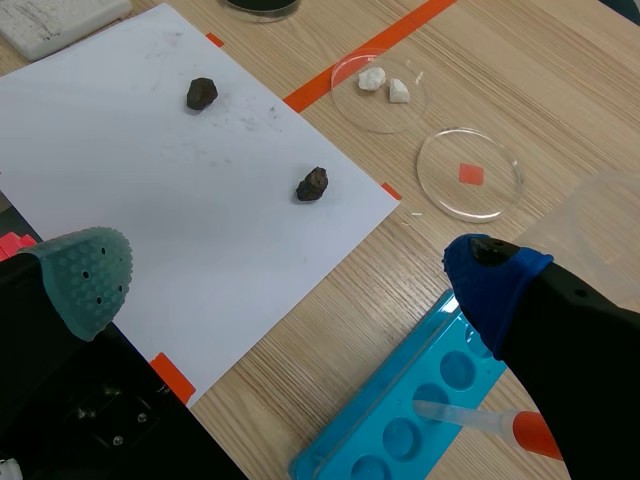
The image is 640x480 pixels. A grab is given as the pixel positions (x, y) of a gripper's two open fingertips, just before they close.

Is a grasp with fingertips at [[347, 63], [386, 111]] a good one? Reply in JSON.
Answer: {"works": true}

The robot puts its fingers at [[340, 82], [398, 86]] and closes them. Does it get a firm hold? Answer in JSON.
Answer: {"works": false, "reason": "blocked"}

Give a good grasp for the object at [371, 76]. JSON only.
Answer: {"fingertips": [[356, 62], [387, 107]]}

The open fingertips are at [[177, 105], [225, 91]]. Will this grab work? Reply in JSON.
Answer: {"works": true}

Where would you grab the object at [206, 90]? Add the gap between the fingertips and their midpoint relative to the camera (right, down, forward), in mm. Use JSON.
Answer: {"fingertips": [[173, 103], [231, 95]], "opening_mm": 48, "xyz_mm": [-105, -118, 331]}

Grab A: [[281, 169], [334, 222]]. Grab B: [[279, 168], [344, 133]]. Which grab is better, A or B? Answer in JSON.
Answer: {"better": "A", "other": "misses"}

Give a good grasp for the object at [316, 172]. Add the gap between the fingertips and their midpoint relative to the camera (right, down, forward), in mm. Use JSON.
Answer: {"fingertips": [[297, 173], [330, 207]], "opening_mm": 39, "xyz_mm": [-10, -38, 310]}

